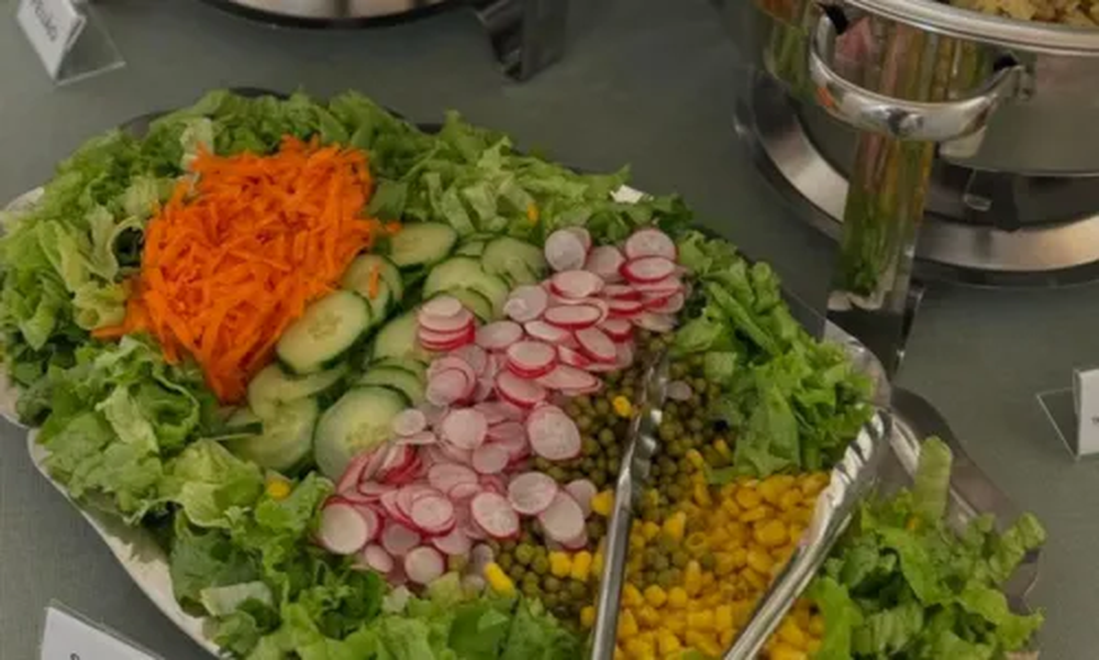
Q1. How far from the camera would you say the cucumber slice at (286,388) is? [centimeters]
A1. 113.3 cm

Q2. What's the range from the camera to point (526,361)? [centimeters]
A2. 112.4 cm

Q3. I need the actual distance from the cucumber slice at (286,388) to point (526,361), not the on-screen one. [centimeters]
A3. 11.6 cm

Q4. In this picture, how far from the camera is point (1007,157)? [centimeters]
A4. 114.2 cm

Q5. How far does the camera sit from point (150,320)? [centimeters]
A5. 114.4 cm

